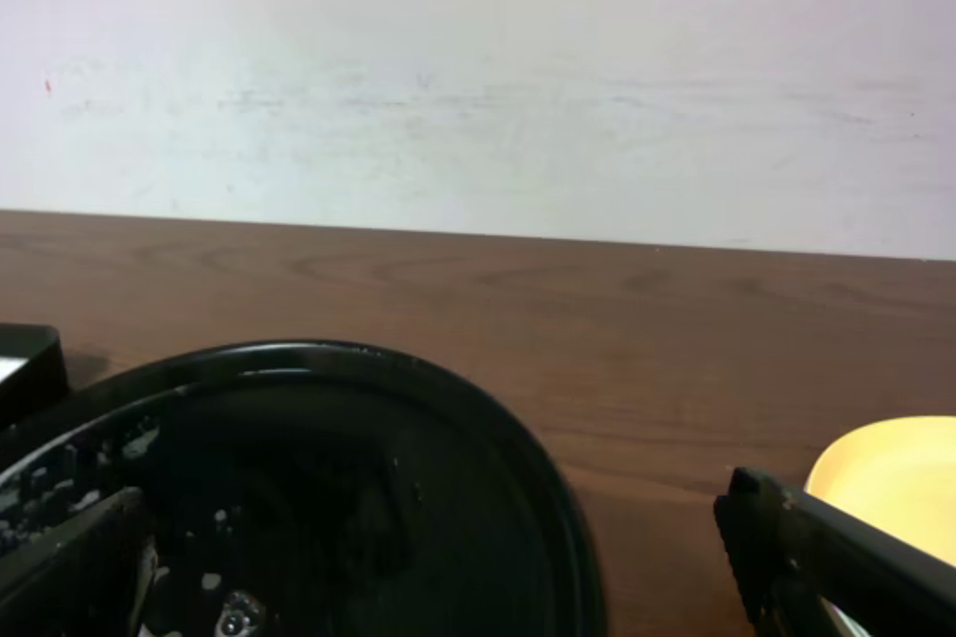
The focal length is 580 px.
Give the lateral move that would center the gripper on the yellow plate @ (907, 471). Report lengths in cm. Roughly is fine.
24 cm right to line up with the yellow plate @ (907, 471).
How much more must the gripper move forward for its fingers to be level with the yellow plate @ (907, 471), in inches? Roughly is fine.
Looks like 6 in.
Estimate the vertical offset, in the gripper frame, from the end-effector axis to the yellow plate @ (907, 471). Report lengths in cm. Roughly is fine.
The up/down offset of the yellow plate @ (907, 471) from the tool axis, in the gripper's own frame, is 11 cm down.
